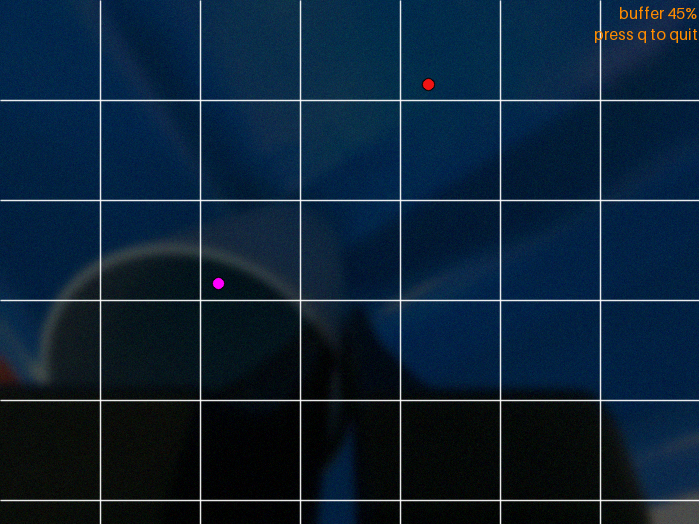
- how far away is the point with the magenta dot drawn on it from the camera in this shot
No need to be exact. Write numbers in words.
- Twenty centimetres.
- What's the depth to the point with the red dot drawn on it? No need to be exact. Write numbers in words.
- Twenty-three centimetres.
